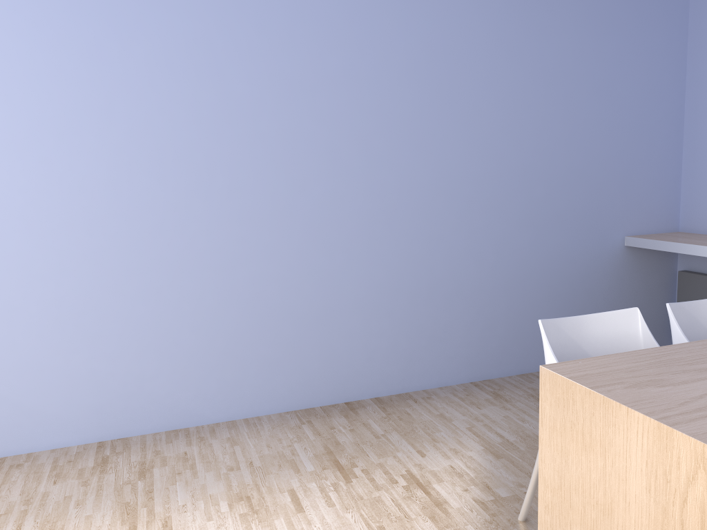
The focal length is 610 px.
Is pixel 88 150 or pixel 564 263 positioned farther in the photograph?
pixel 564 263

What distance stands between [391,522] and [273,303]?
1.40 m

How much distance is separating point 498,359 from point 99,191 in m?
2.53

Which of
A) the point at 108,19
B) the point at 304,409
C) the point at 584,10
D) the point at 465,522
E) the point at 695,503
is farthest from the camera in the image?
the point at 584,10

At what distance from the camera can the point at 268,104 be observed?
10.5ft

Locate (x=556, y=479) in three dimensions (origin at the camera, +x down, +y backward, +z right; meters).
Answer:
(0.65, -1.86, 0.62)

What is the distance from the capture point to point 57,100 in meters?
2.89

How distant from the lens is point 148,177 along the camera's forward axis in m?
3.06

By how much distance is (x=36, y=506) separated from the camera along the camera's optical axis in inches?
100

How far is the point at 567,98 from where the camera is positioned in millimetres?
3783

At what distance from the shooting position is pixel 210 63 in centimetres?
309

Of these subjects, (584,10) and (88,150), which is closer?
(88,150)

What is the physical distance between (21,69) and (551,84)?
290 centimetres

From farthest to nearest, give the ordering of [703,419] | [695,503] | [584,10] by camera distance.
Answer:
[584,10] → [703,419] → [695,503]

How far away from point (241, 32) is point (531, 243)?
2.11 metres

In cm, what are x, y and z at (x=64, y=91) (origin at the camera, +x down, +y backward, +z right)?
(-82, -289, -136)

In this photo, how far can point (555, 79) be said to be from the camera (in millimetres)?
3736

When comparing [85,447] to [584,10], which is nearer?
[85,447]

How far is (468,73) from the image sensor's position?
140 inches

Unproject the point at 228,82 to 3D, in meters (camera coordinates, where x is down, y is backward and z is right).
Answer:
(-0.93, -3.13, -0.64)

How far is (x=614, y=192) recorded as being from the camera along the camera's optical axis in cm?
399

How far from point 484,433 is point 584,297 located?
4.65ft

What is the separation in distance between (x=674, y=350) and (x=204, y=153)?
2.30m
